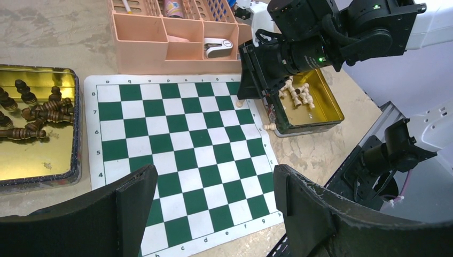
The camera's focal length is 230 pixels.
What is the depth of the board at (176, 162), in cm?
41.5
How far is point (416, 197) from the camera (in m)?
0.57
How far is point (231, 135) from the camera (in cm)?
46.4
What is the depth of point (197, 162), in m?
0.41
